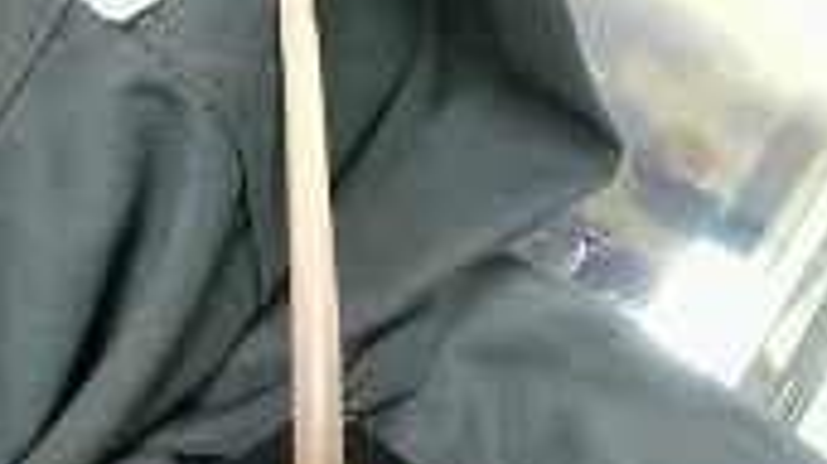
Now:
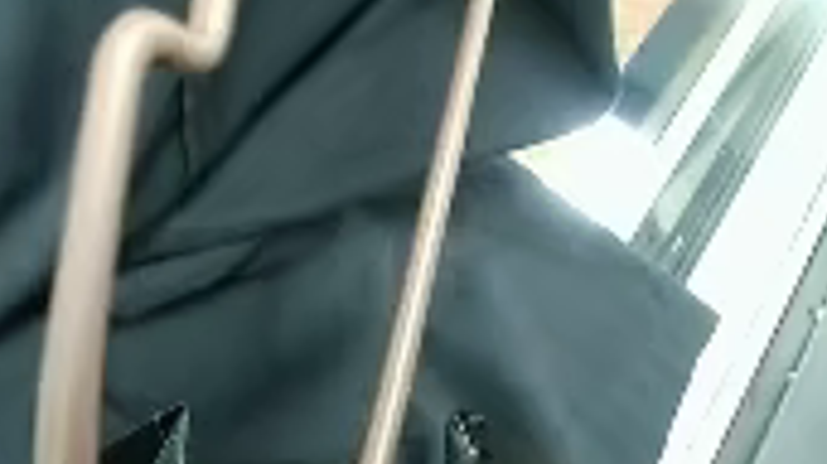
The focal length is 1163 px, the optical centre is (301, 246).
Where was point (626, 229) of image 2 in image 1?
[733, 370]
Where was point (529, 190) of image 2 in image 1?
[631, 333]
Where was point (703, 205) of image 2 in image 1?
[817, 339]
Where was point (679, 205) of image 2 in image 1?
[791, 342]
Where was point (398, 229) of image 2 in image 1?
moved
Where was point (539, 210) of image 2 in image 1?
[642, 353]
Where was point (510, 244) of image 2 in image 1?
[613, 388]
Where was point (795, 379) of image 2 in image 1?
out of view
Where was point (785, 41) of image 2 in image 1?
out of view
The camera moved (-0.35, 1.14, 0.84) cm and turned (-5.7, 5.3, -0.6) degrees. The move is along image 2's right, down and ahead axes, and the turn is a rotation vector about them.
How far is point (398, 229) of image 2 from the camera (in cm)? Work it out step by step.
Match in image 1: it moved, so can't triangulate
Depth by eye ≈ 40.4 cm
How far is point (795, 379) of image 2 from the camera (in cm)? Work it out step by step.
Match in image 1: out of view, so can't triangulate
Depth by eye ≈ 45.2 cm
